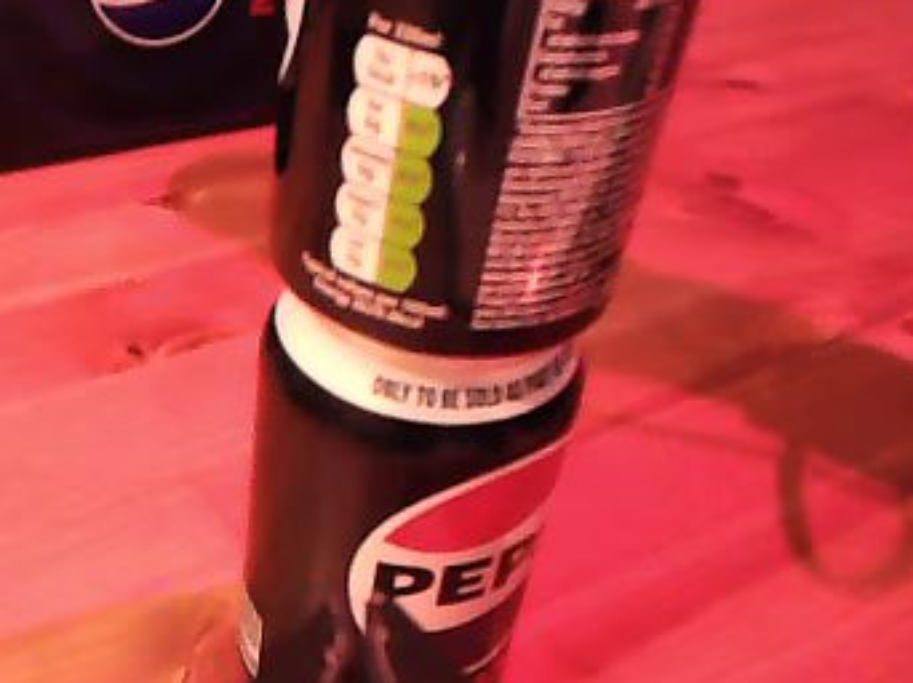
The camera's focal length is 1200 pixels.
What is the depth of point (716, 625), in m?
0.324
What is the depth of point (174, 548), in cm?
32.8
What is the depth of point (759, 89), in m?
0.602
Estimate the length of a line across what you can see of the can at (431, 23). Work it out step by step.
True size ≈ 5.9 cm
Opposite edges: (289, 12), (685, 43)
Apparent size = √((685 − 289)² + (43 − 12)²) = 397 px
